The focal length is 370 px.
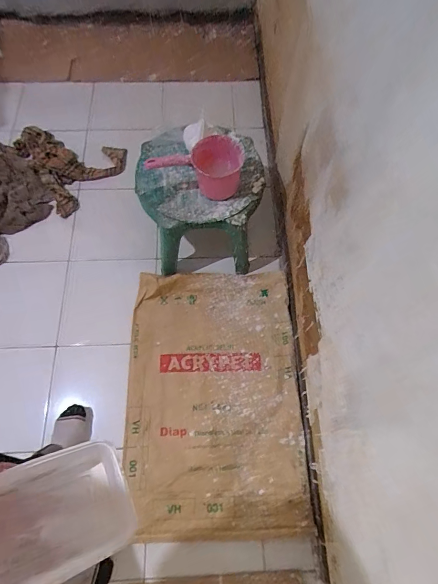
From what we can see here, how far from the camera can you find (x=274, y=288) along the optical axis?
1.19 metres

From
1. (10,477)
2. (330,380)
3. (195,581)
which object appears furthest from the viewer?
(195,581)

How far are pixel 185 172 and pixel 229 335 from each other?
0.50 meters

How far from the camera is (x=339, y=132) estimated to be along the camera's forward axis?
72.6 centimetres

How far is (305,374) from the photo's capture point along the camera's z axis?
3.375 feet

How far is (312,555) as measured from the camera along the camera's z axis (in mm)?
916

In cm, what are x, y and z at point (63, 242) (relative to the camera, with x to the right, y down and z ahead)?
(-54.4, -17.4, 127.8)

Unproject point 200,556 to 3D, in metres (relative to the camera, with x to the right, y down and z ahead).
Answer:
(-0.047, 0.670, 0.928)

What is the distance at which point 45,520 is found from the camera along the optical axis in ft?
1.36

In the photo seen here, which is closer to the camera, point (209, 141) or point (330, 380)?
point (330, 380)

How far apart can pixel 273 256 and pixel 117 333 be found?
60.5 centimetres

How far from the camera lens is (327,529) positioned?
854mm

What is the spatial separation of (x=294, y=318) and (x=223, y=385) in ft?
0.96

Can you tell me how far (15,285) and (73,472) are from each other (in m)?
1.00

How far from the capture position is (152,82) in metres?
1.51

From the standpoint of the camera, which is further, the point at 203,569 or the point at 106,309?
the point at 106,309

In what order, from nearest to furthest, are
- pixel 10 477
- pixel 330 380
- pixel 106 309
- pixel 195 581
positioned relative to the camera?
pixel 10 477 < pixel 330 380 < pixel 195 581 < pixel 106 309

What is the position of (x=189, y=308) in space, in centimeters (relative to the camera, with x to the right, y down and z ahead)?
(-9.4, 5.4, 117.4)

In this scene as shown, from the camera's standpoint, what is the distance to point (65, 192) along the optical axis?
131.5 centimetres

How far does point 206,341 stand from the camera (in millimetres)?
1139

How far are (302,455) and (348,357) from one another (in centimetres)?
44.0

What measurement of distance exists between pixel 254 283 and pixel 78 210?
68.1cm

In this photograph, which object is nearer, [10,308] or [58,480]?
[58,480]
